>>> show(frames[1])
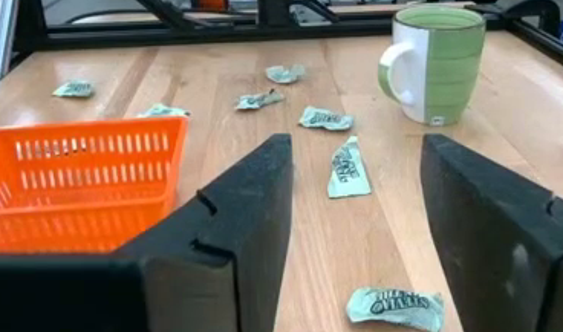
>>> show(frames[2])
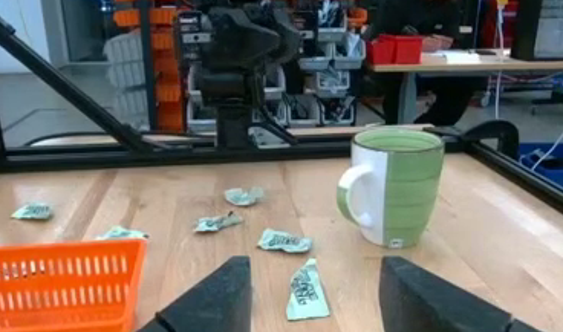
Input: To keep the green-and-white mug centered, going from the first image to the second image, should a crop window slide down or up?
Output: Down
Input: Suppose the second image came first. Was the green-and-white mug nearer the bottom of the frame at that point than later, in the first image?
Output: Yes
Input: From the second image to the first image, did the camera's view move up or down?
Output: Down
